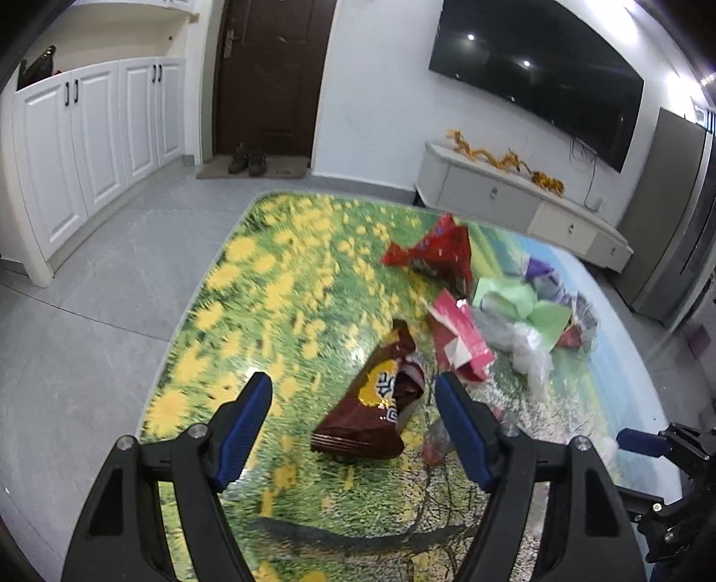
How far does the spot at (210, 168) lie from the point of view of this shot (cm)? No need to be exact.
That's 165 cm.
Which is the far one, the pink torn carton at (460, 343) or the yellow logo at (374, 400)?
The pink torn carton is further.
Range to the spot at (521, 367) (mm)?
About 187 mm from the camera.
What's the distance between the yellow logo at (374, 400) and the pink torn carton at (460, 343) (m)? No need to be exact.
I'd say 0.08 m.
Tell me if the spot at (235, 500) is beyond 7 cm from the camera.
yes
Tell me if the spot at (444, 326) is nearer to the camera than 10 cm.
no
